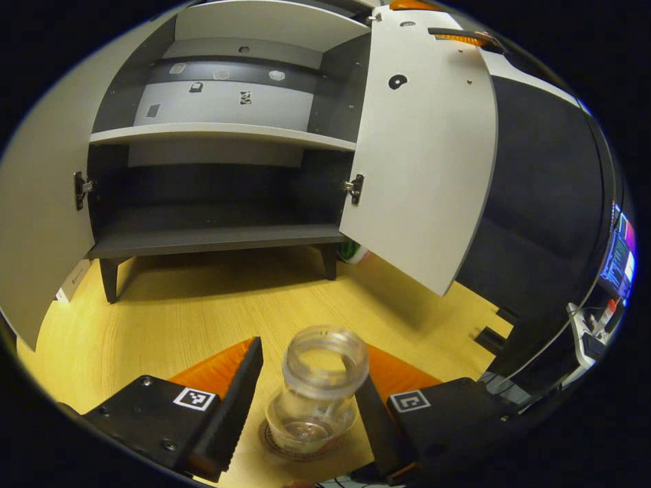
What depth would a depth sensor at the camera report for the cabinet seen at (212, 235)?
about 31 cm
